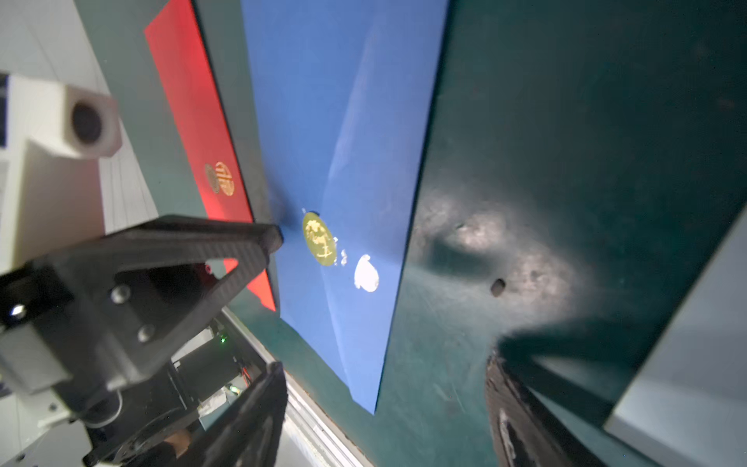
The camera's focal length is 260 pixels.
Q1. From the gripper's fingertips, what is the position of the small white scrap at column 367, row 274, in cm? Axes: x right, y down, z forward.
A1. (-0.7, -2.9, 3.8)

